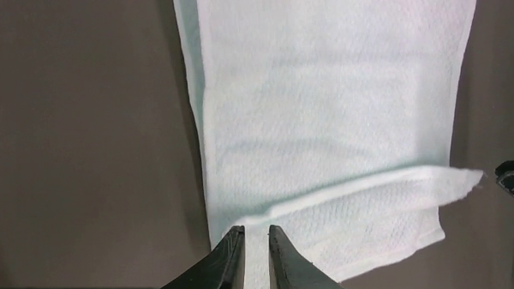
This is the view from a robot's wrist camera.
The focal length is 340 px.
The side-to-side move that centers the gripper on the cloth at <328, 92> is 0.051 metres right.
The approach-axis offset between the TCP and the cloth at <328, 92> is 0.126 metres.
